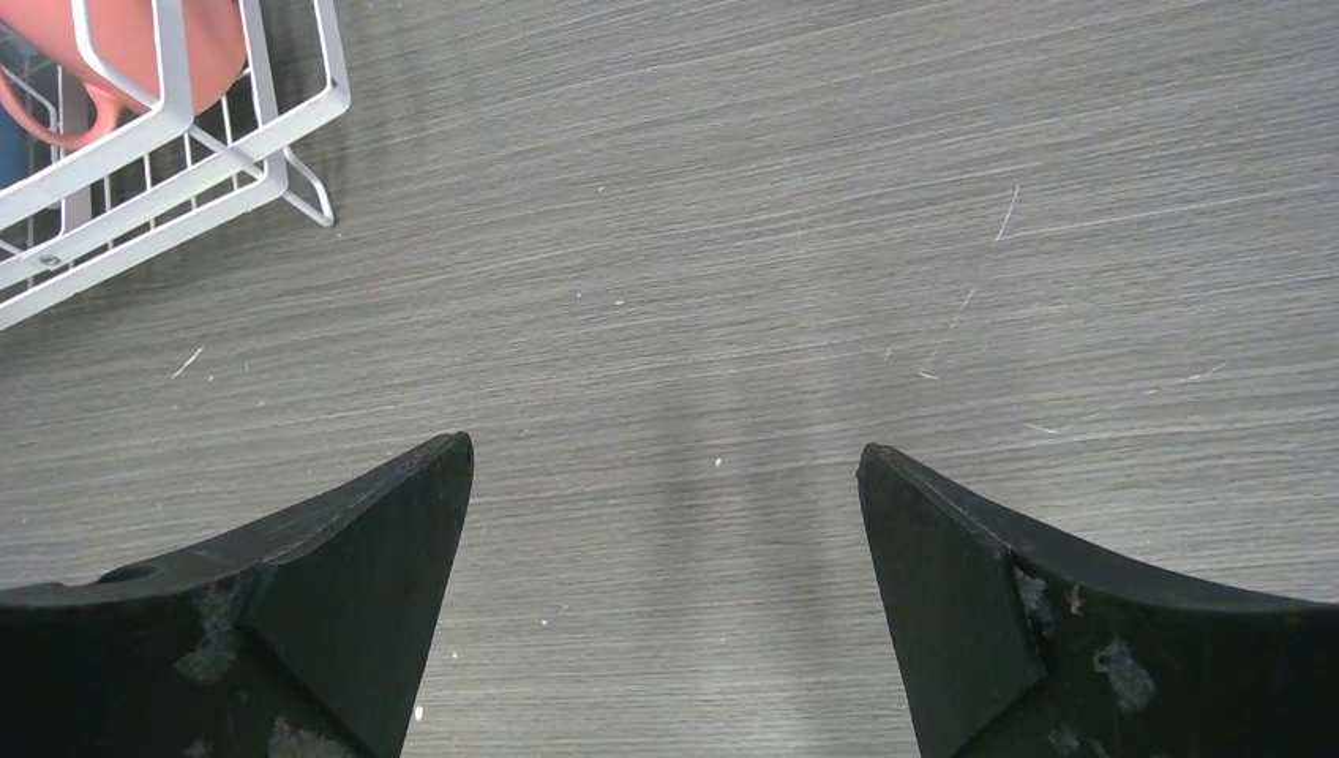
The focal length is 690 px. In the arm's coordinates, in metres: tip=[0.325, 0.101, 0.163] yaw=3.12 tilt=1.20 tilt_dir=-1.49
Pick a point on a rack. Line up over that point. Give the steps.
Rack: pixel (169, 182)
Where the gripper would land: (757, 526)
Error right in the picture ≈ -0.264 m
Error up in the picture ≈ 0.157 m
Picture right, in the arm's axes = (cos(yaw), sin(yaw)) = (cos(3.12), sin(3.12)) = (-1.000, 0.022)
Picture up, in the arm's axes = (-sin(yaw), cos(yaw)) = (-0.022, -1.000)
Move = error right × picture right + error up × picture up = -0.264 × (-1.000, 0.022) + 0.157 × (-0.022, -1.000) = (0.261, -0.163) m
New position = tip + move = (0.325, 0.101) + (0.261, -0.163) = (0.586, -0.062) m
Length of the move = √(0.261² + (-0.163)²) = 0.308 m
Already lined up (within 0.02 m)? 0.308 ≥ 0.02, so no
